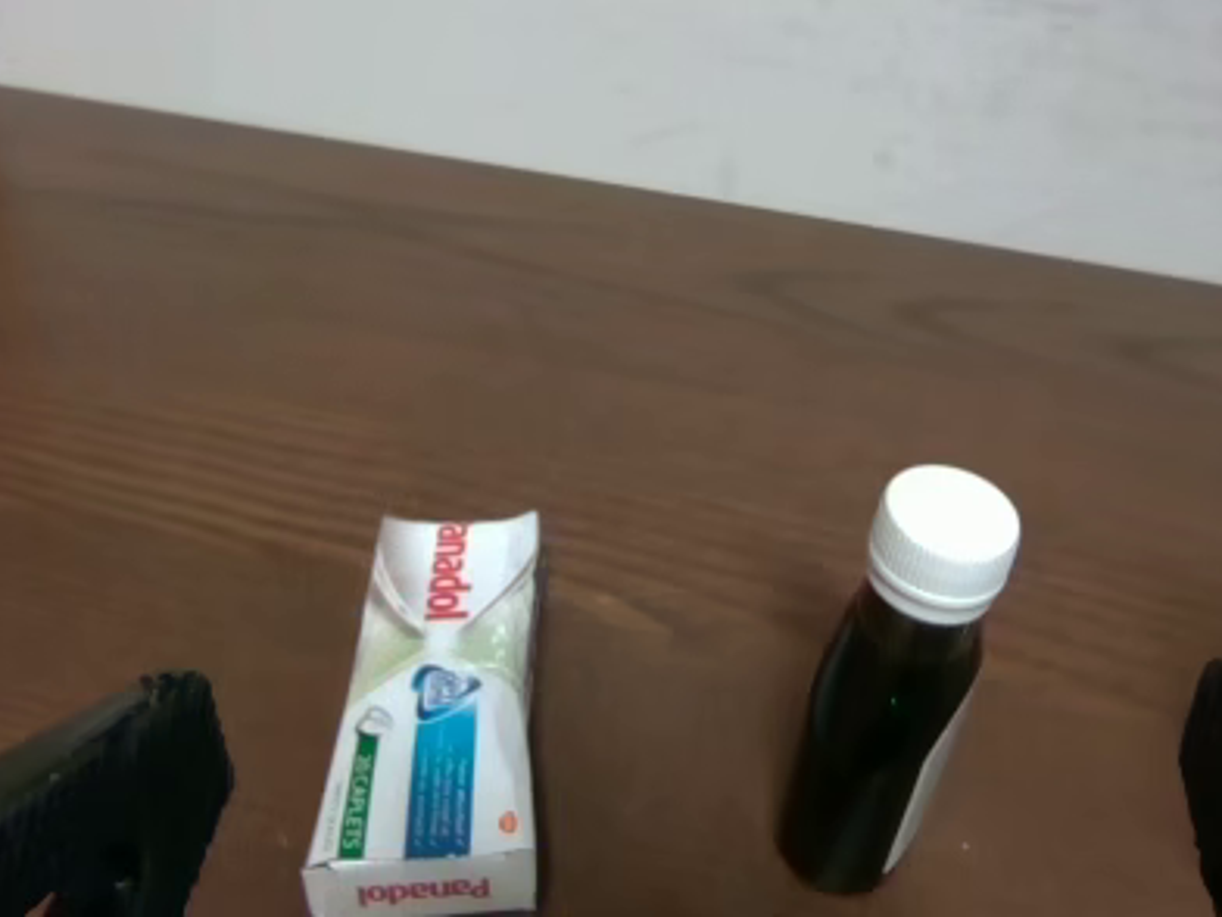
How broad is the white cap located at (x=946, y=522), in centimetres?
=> 2.8 centimetres
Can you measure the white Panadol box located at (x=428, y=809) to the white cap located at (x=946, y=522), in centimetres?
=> 13.5 centimetres
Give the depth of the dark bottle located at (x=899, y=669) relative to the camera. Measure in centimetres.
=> 22.0 centimetres
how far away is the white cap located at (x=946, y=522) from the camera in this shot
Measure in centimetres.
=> 21.3 centimetres
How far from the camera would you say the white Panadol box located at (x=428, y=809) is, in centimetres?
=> 23.2 centimetres
